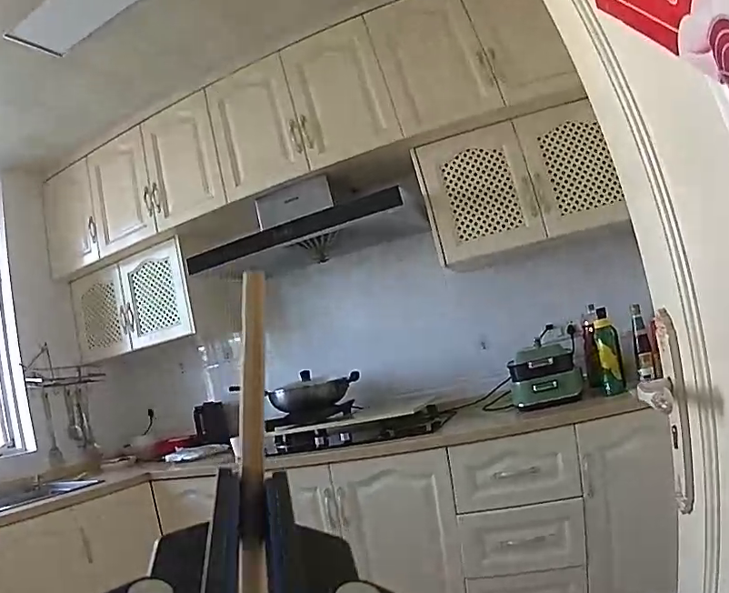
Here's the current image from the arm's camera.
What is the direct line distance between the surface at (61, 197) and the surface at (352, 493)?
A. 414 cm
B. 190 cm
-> B
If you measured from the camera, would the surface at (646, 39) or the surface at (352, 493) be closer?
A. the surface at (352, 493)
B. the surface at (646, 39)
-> B
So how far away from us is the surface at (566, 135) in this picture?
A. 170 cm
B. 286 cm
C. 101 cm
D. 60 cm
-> A
